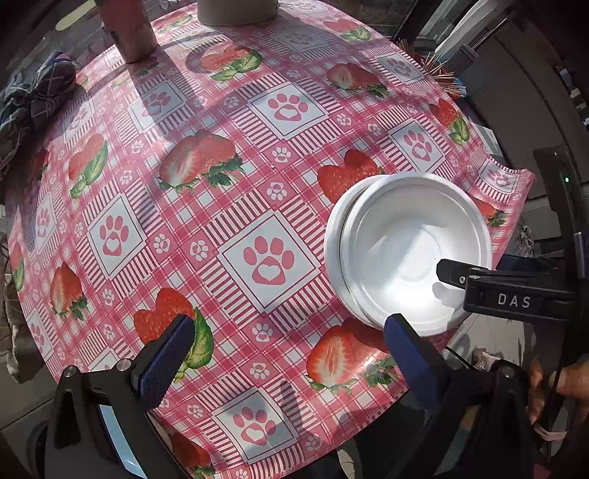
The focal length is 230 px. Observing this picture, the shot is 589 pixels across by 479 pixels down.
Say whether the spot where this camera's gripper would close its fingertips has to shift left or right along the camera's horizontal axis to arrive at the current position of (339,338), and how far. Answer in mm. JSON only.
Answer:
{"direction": "right", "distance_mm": 52}

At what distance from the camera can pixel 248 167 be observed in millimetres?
236

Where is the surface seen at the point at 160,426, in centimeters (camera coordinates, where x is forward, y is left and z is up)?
(18.9, 16.6, -22.2)

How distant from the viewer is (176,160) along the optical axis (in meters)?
0.23

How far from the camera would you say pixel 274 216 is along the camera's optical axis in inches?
9.25

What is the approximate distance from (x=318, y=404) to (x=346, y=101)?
0.40 meters

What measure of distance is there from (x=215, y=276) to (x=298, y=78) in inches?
11.45

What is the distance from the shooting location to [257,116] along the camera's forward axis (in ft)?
0.80

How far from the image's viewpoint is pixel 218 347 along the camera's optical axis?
0.702 feet

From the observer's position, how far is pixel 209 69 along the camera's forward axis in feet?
0.79

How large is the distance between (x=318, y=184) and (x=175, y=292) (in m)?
0.20

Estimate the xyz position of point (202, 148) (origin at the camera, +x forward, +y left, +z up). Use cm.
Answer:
(23.0, 10.2, 12.0)

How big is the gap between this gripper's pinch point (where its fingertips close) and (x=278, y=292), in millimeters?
99

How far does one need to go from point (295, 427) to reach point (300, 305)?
15.5 centimetres

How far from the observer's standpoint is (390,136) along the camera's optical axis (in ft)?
0.89

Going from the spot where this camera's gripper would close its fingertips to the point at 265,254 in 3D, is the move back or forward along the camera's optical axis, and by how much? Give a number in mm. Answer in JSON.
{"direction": "forward", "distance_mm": 100}

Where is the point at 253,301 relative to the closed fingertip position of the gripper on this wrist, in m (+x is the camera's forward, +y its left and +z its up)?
(0.094, 0.037, -0.016)

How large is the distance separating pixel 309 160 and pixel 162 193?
6.76 inches

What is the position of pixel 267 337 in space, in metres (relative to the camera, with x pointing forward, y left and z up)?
(0.223, 0.024, -0.088)

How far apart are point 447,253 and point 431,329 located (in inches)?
3.31

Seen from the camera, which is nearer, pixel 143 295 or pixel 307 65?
pixel 143 295

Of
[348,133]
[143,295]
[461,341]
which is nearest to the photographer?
[143,295]

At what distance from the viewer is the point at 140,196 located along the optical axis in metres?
0.21

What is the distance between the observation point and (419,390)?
0.211 ft

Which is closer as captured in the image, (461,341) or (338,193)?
(338,193)

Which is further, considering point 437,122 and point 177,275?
point 437,122

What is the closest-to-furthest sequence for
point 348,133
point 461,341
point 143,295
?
point 143,295 < point 348,133 < point 461,341
